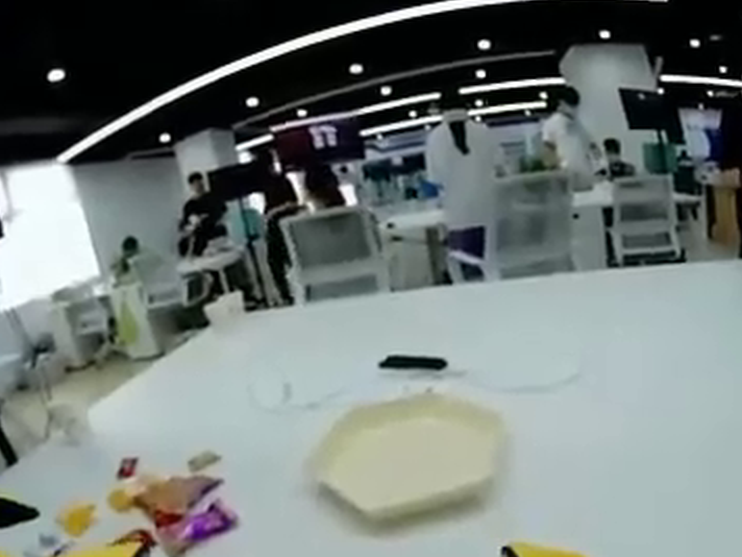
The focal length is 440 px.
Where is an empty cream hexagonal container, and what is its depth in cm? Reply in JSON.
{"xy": [407, 451], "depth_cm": 48.9}
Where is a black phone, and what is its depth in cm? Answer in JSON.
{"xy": [413, 364], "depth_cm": 68.7}
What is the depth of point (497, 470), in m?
0.420
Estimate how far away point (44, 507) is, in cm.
52.0
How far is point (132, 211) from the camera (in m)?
5.722
